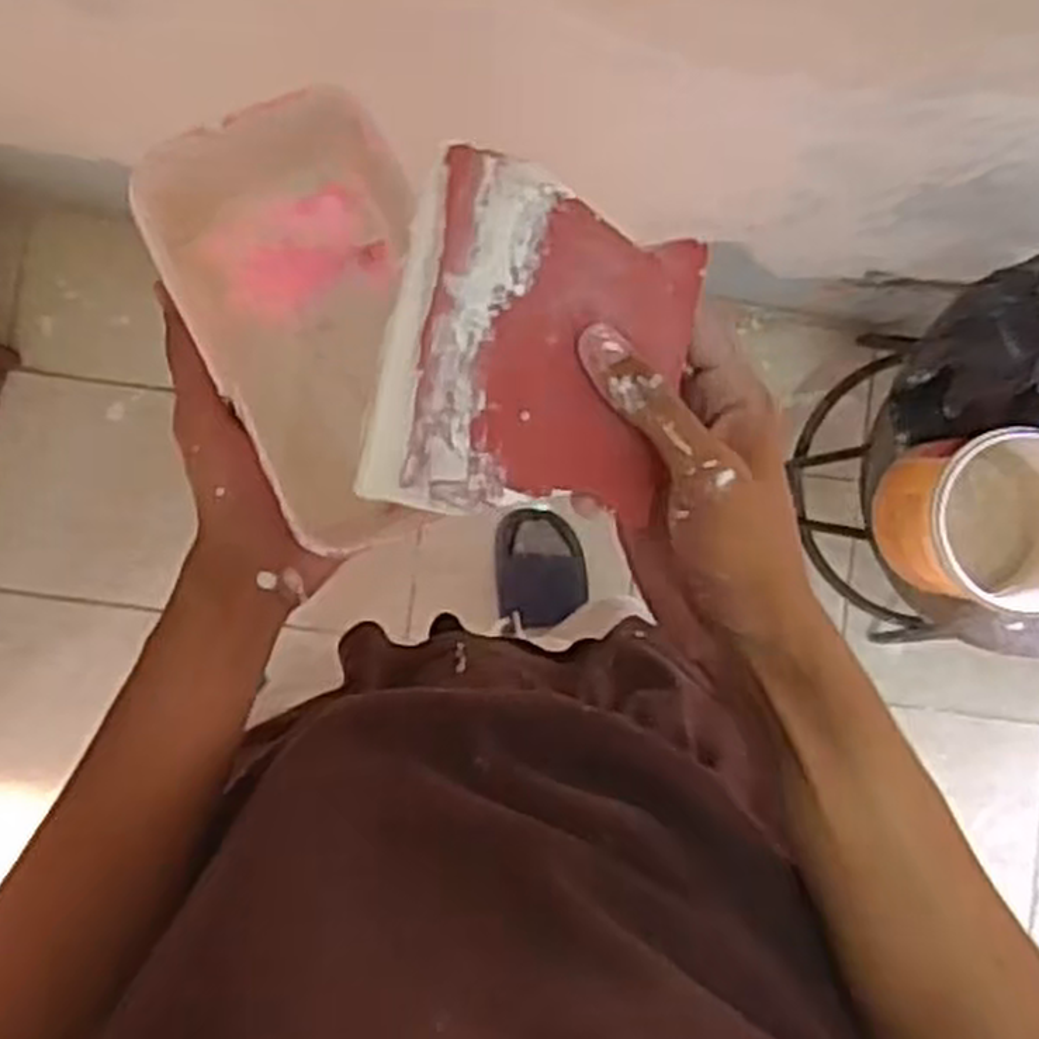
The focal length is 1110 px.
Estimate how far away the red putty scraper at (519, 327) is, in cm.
39.2
